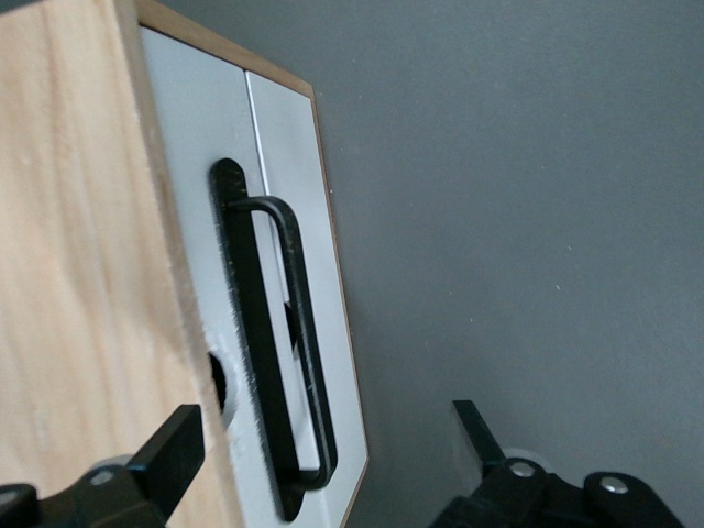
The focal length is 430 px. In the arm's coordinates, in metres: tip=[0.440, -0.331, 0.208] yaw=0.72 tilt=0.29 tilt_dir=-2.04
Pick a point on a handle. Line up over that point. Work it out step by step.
Handle: pixel (233, 204)
Spot straight below the gripper: (410, 292)
Gap right in the image ≈ -0.065 m
Gap up in the image ≈ 0.085 m
Image right, in the arm's axes = (cos(yaw), sin(yaw)) = (cos(0.72), sin(0.72)) = (0.752, 0.659)
Image up, in the arm's axes = (-sin(yaw), cos(yaw)) = (-0.659, 0.752)
Move = gap right × image right + gap up × image up = -0.065 × (0.752, 0.659) + 0.085 × (-0.659, 0.752) = (-0.105, 0.021) m
Target = tip + move = (0.440, -0.331) + (-0.105, 0.021) = (0.335, -0.310) m
Distance to move = √((-0.105)² + 0.021²) = 0.107 m
Already lined up (within 0.02 m)? 0.107 ≥ 0.02, so no
